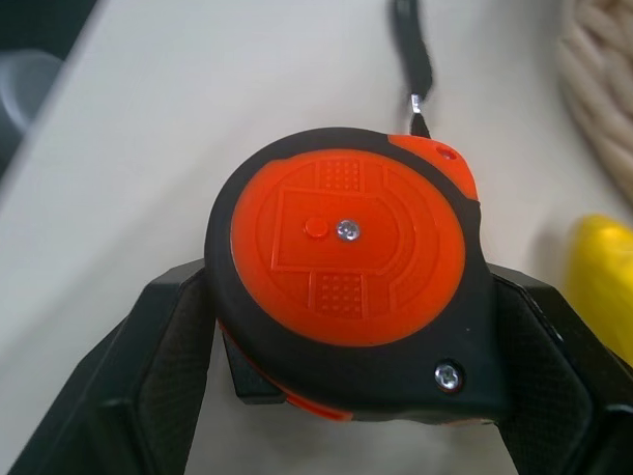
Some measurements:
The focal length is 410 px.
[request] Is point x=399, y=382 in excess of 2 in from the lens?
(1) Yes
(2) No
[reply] 1
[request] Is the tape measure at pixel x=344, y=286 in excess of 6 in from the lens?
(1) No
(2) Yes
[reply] 1
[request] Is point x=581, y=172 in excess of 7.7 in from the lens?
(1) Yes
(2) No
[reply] 2
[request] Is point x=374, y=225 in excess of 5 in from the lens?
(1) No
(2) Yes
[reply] 1
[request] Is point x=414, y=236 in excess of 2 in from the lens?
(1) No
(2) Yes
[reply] 2
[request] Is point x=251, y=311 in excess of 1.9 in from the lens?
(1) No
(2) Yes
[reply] 2
